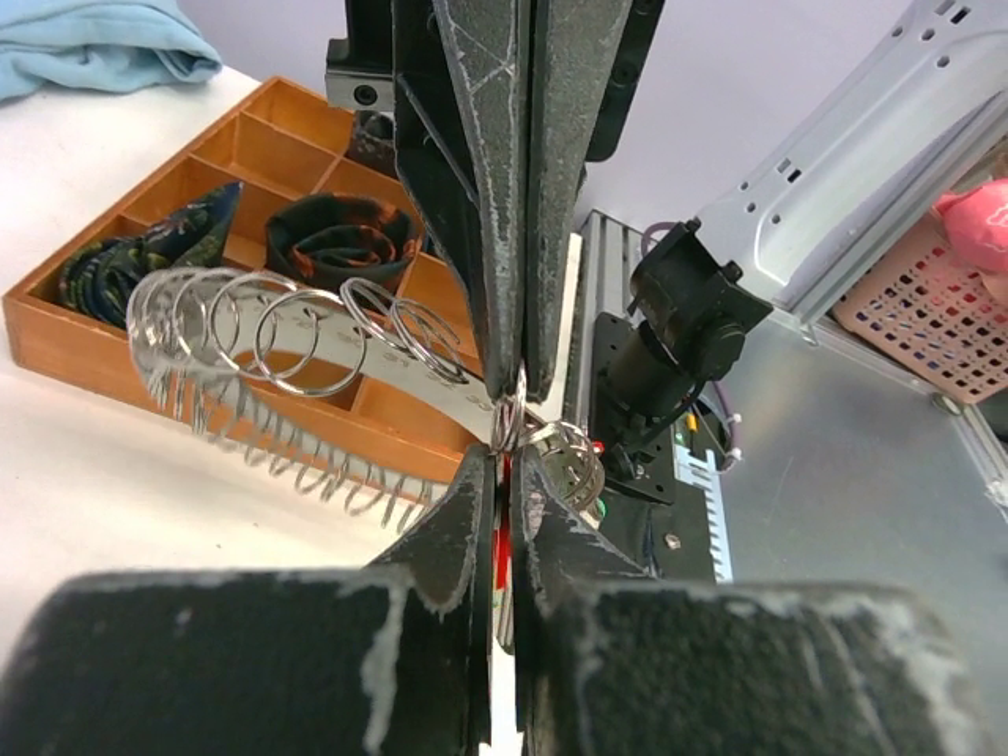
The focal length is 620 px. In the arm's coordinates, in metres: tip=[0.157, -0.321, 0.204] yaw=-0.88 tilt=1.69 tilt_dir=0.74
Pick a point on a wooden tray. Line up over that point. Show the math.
Wooden tray: at (281, 140)
Going straight down, the gripper lands at: (344, 716)
Offset right in the image ≈ -0.137 m
Offset up in the image ≈ 0.388 m
Image right, in the arm's axes = (cos(yaw), sin(yaw)) = (cos(-0.88), sin(-0.88)) = (0.637, -0.771)
Image up, in the arm's axes = (-sin(yaw), cos(yaw)) = (0.771, 0.637)
Move = offset right * image right + offset up * image up = -0.137 * (0.637, -0.771) + 0.388 * (0.771, 0.637) = (0.212, 0.353) m
Goal = tip + move = (0.157, -0.321) + (0.212, 0.353) = (0.369, 0.032) m
Length of the move = sqrt(0.212^2 + 0.353^2) = 0.412 m
Lined up before the move (within 0.02 m)? 0.412 >= 0.02, so no
